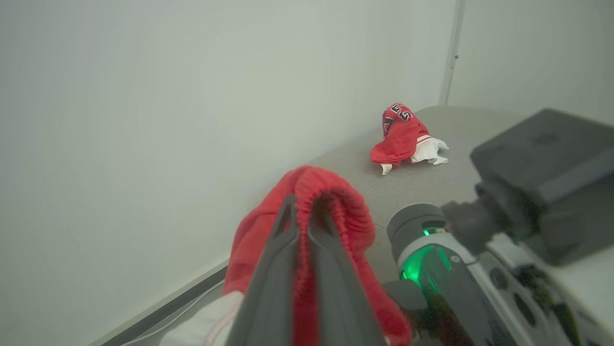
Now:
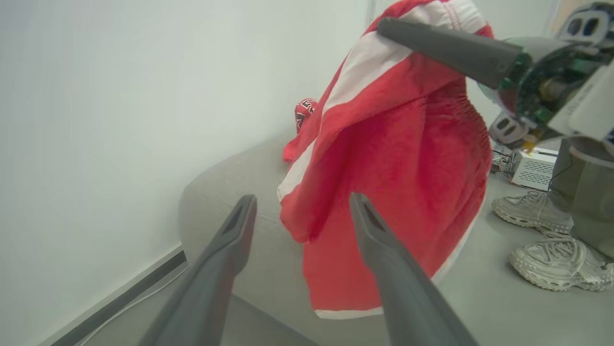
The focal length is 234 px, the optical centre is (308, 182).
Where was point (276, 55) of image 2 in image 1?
[361, 60]
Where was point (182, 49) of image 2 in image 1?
[283, 64]
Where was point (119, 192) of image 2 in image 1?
[230, 184]
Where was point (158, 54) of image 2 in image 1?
[265, 70]
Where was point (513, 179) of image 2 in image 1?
out of view
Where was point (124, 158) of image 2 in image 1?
[236, 157]
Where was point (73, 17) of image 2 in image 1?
[208, 45]
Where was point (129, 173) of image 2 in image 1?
[238, 169]
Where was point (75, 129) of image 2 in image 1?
[205, 133]
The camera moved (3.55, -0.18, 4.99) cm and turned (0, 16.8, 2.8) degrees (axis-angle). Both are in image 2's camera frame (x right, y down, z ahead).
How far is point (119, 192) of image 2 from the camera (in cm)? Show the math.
Match in image 1: (230, 184)
Lens distortion: too large to triangulate
Depth ~ 54.5 cm
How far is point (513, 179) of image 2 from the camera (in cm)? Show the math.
Match in image 1: out of view, so can't triangulate
Depth ~ 116.0 cm
